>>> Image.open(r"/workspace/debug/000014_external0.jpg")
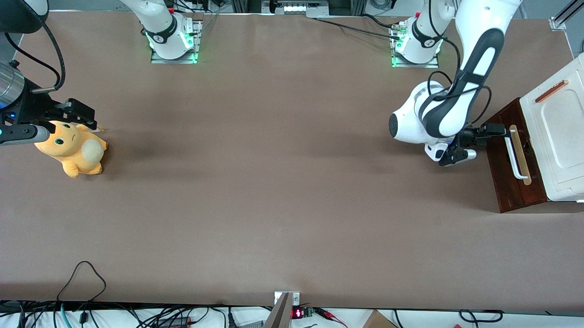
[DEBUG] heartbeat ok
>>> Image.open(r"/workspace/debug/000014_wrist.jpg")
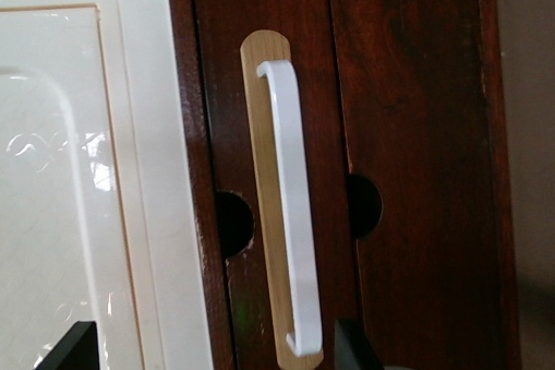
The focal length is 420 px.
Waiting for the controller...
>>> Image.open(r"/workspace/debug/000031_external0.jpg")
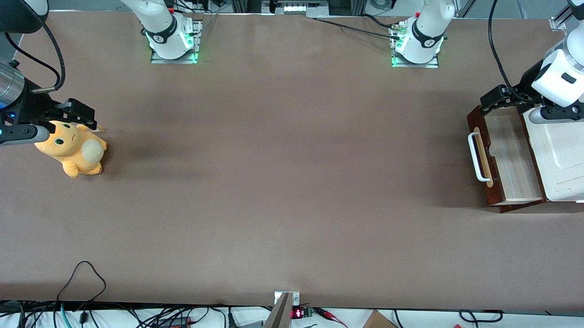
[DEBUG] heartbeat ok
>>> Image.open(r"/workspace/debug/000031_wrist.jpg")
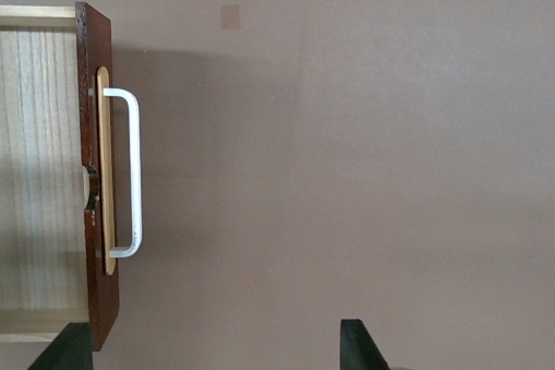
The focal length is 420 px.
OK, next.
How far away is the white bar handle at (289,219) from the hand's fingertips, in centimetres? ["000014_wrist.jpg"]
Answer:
6.8 centimetres.
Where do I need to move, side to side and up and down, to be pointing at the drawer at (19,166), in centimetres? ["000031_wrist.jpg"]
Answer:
Left: 22.0 centimetres, up: 1.2 centimetres.
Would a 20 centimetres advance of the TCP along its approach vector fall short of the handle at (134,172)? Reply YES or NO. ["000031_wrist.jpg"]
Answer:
YES.
